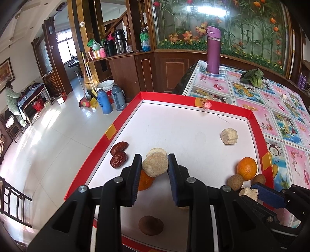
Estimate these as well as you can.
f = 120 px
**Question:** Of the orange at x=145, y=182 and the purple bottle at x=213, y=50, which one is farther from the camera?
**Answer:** The purple bottle

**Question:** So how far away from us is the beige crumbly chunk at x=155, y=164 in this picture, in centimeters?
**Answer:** 10.9 cm

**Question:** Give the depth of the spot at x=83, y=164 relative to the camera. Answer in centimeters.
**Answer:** 14.0 cm

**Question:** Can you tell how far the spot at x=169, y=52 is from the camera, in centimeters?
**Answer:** 115.0 cm

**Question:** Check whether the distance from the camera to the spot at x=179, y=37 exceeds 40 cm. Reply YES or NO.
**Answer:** YES

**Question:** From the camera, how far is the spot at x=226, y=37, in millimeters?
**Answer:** 840 mm

